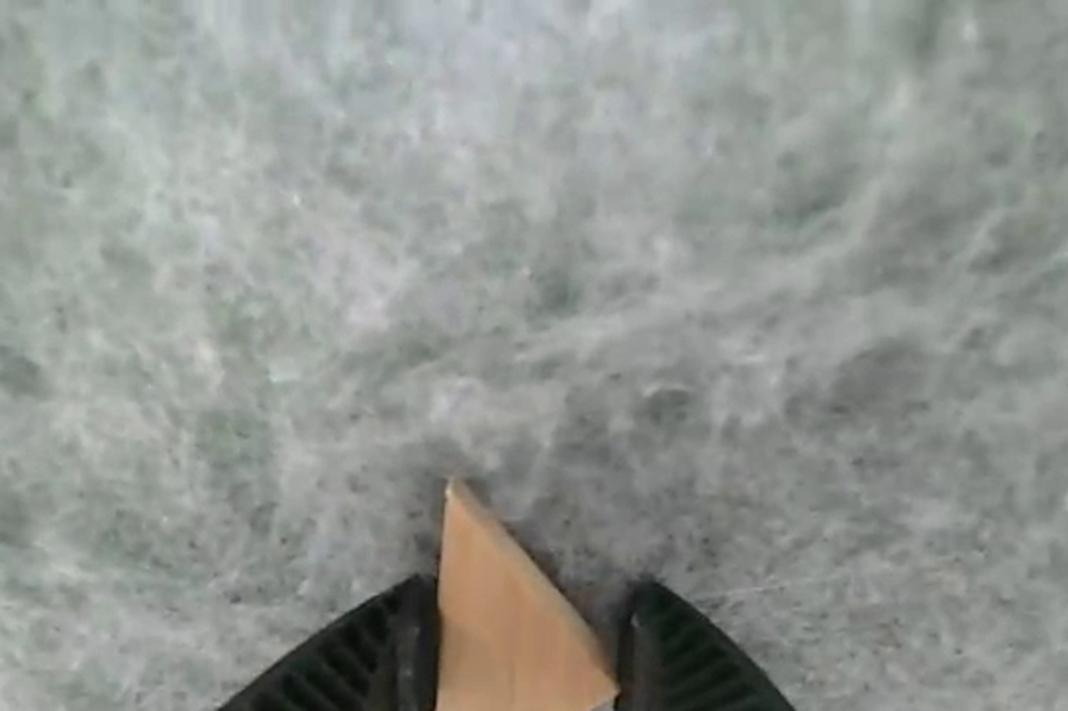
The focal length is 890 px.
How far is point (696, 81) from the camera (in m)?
0.095
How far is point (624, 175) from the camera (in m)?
0.099
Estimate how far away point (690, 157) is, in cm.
9.8
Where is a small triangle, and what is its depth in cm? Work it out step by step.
Position in the image: (496, 668)
Edge pixels: (440, 646), (606, 660)
Size in the image = √((606 - 440)² + (660 - 646)²) = 167 px
Real size ≈ 2.1 cm
Depth = focal length × real size / size in the image = 890 × 2.1 / 167 = 11.2 cm
